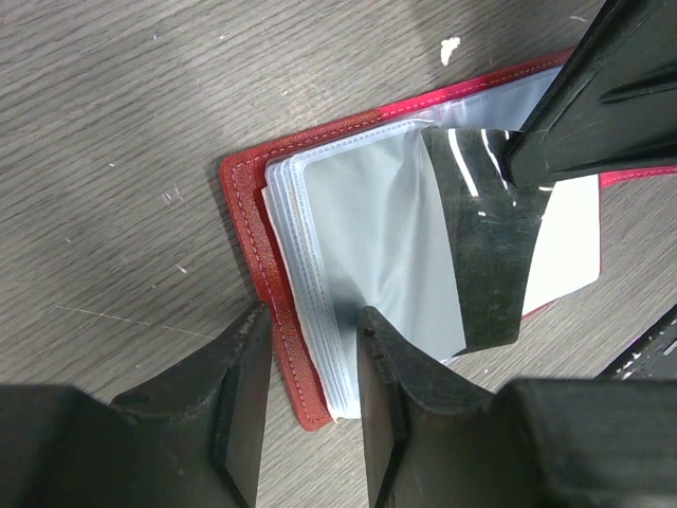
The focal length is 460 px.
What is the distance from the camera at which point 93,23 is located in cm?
11.2

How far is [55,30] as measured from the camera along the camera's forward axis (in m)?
0.108

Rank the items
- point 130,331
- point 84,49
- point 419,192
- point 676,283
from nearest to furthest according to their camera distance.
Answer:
1. point 84,49
2. point 130,331
3. point 419,192
4. point 676,283

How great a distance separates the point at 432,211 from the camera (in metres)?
0.158

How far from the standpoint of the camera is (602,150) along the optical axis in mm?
145

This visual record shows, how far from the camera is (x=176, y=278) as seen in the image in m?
0.136

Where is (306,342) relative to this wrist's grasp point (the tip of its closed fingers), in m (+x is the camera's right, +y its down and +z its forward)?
(-0.002, 0.011, 0.006)

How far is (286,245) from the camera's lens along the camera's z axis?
0.143m

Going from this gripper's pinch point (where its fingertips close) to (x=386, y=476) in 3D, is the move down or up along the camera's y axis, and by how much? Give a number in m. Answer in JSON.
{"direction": "down", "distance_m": 0.019}

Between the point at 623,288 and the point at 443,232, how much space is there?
0.459 ft

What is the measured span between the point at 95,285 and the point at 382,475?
0.095 metres

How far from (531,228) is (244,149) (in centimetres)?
10.9

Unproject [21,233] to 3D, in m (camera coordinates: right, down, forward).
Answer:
(-0.083, -0.005, 0.115)

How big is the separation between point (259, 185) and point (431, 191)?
58mm

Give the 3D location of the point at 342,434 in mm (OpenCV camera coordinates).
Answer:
(1, 71, 181)

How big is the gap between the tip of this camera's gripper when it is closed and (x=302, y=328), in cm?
0.9

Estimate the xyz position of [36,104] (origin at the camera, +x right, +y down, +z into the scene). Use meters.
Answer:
(-0.075, -0.037, 0.110)

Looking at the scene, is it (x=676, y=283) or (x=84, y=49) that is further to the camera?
(x=676, y=283)

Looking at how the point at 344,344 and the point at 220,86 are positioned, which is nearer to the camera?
the point at 220,86

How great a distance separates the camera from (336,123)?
147 mm

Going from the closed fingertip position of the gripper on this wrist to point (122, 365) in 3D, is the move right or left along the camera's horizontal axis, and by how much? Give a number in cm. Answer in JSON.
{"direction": "left", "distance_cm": 5.7}

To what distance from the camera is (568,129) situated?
143 mm

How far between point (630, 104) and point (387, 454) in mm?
123

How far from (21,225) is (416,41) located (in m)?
0.132

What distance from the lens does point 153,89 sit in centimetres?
12.1

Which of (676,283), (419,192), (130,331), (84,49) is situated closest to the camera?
(84,49)
